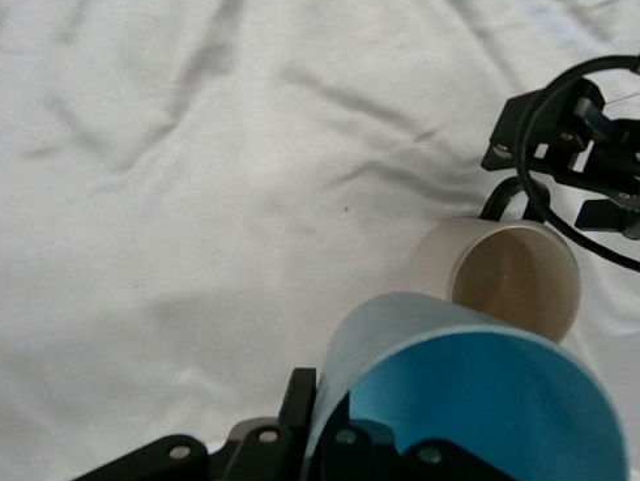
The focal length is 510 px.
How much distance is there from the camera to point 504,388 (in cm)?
18.0

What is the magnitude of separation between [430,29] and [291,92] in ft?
0.38

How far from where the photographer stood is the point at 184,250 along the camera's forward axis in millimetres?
362

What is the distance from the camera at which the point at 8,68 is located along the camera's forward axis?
332mm

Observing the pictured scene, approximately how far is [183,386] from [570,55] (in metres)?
0.39

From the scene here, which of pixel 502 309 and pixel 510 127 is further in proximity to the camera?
pixel 502 309

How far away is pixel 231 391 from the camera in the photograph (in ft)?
1.24

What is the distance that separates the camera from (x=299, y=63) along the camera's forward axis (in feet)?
1.18

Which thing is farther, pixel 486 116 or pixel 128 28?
pixel 486 116

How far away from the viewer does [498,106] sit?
0.39 metres

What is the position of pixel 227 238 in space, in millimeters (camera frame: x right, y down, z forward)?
(-65, -2, 366)

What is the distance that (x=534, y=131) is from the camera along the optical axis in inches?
9.42

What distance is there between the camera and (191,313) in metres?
0.37

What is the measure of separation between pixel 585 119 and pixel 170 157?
0.853ft

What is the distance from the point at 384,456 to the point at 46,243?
12.03 inches

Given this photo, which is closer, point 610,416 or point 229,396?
point 610,416

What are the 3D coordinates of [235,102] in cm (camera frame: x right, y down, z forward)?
(-5.9, -9.7, 35.5)

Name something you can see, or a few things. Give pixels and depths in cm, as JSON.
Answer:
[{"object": "cloth", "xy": [190, 165], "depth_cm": 35.6}, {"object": "cup", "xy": [478, 424], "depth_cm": 18.6}, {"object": "mug", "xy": [504, 281], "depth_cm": 38.4}]
